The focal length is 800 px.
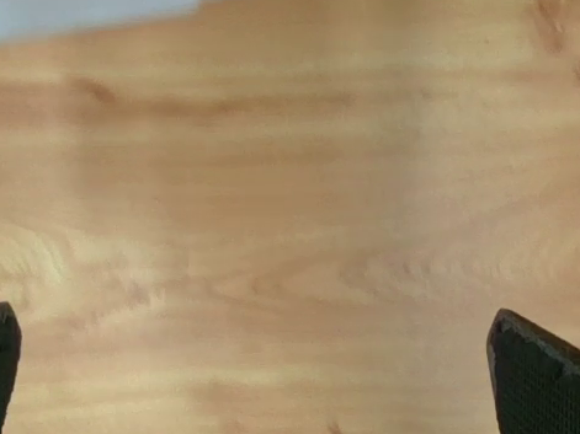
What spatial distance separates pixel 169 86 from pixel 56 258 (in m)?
0.094

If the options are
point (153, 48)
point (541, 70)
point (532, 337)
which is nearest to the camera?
point (532, 337)

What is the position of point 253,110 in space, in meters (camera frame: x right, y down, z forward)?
(-0.017, -0.049, 0.365)

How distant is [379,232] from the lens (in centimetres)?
38.3

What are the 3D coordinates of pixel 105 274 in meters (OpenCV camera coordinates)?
(-0.086, 0.027, 0.367)

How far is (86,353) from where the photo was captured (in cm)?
37.2

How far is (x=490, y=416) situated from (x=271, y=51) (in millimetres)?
211

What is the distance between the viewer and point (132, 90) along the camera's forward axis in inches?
14.05

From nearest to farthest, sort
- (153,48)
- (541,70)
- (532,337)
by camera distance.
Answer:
(532,337), (153,48), (541,70)

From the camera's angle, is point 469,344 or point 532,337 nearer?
point 532,337

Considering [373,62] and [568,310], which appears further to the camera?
[568,310]

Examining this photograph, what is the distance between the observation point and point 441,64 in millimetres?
375

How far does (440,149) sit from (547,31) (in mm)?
74

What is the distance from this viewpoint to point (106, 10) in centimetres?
25.5

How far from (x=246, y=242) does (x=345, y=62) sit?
95mm

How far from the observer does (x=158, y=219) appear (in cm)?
36.7

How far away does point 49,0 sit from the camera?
251 millimetres

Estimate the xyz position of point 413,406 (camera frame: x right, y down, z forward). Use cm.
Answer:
(6.0, 9.4, 39.8)

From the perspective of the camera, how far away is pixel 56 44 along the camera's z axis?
34.9 cm

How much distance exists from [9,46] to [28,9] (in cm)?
10.4

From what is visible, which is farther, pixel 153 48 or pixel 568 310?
pixel 568 310

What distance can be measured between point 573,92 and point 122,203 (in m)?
0.219

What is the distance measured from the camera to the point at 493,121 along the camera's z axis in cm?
38.2
